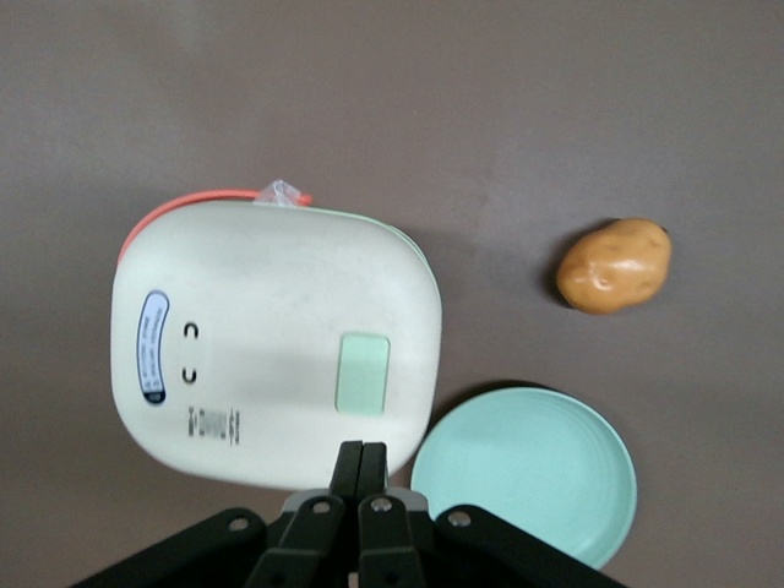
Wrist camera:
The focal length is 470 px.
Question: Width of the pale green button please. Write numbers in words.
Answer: one inch

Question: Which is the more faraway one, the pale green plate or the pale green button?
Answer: the pale green plate

